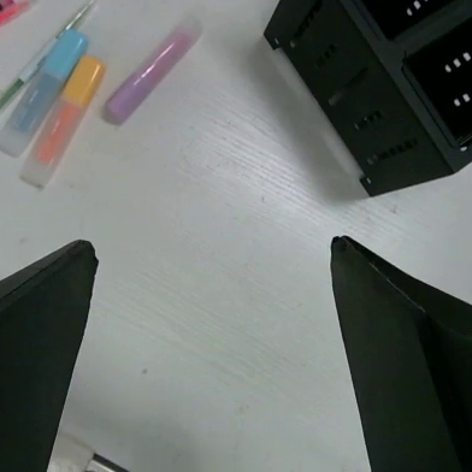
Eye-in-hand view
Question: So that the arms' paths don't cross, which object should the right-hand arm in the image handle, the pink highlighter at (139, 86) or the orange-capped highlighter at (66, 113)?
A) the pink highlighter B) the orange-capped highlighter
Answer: A

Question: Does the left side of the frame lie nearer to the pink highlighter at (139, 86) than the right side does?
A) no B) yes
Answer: B

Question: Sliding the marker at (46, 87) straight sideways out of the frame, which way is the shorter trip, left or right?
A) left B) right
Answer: A

